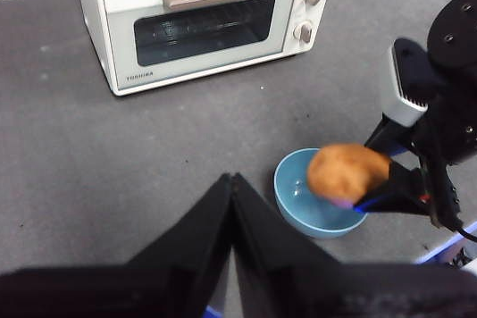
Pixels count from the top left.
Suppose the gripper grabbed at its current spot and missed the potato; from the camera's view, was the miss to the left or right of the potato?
Left.
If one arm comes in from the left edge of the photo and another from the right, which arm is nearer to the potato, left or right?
Right.
